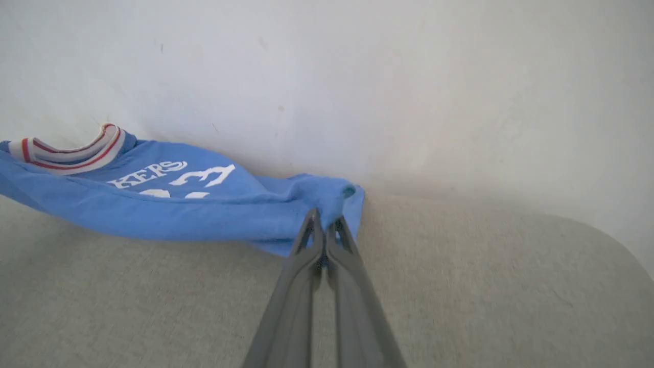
How far are the pale wall near (357, 76) and pixel (494, 39) from each other (centimetres)? Roughly is fine. Write numbers in words.

Fourteen centimetres.

How far from the camera would you say the pale wall near (357, 76) is (centimetres)? Roughly is fine. Write numbers in words.

Thirty centimetres.

Estimate the camera's range to pixel (494, 39). (in centimetres) Roughly is fine. Write numbers in words.

Twenty-four centimetres.

Does pixel (247, 304) lie beyond 16 centimetres of the camera?

Yep.

distance camera pixel (215, 319)
(in centimetres) Roughly is fine. Write numbers in words.

Twenty-one centimetres.

